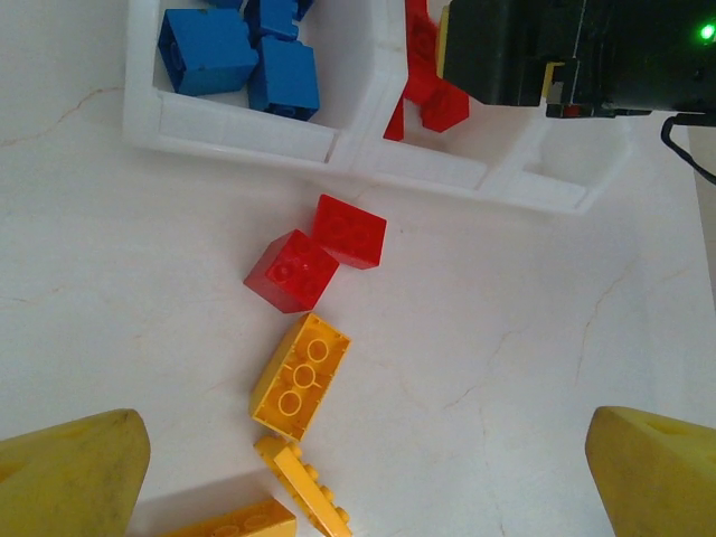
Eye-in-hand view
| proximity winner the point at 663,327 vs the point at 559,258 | The point at 559,258. |
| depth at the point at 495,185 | 32.1 cm. |
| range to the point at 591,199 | 37.7 cm. |
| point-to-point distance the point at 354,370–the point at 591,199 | 25.7 cm. |
